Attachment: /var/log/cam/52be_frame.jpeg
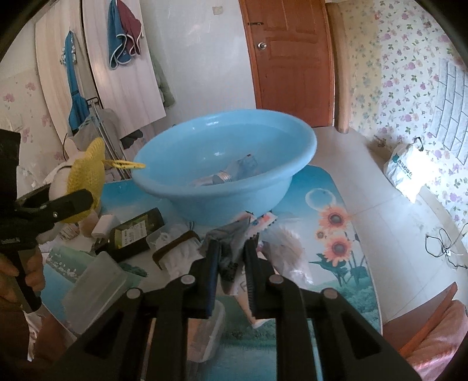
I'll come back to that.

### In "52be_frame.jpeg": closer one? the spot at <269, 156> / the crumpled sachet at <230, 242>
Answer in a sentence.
The crumpled sachet at <230, 242> is closest.

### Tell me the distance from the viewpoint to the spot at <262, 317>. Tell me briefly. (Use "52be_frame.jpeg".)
About 66 millimeters from the camera.

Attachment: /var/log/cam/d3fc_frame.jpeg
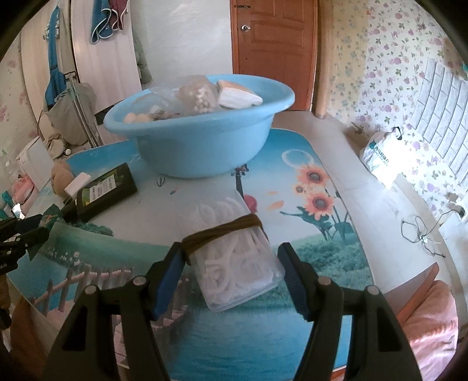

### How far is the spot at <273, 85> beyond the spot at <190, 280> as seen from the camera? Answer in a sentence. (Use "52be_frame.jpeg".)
My estimate is 1282 millimeters.

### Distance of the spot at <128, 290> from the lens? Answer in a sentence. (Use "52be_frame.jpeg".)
It's 64 millimeters away.

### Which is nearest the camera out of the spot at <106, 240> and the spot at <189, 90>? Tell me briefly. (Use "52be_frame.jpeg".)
The spot at <106, 240>.

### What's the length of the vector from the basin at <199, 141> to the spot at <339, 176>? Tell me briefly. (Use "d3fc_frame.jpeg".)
About 1140 millimeters apart.

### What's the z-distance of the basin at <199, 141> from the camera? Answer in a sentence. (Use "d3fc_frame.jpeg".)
It's about 158 millimeters away.

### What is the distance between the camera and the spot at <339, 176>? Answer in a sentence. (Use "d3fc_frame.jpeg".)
That's 1022 millimeters.

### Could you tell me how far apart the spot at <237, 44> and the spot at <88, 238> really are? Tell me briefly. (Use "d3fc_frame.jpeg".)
About 1643 millimeters apart.

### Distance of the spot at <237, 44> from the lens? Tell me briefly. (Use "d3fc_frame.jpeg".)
Close to 1099 millimeters.

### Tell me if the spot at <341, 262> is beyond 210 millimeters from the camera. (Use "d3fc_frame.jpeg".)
no

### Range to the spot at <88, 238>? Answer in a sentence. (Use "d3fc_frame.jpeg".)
I'd estimate 160 millimeters.

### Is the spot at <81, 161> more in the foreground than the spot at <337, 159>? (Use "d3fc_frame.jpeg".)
yes

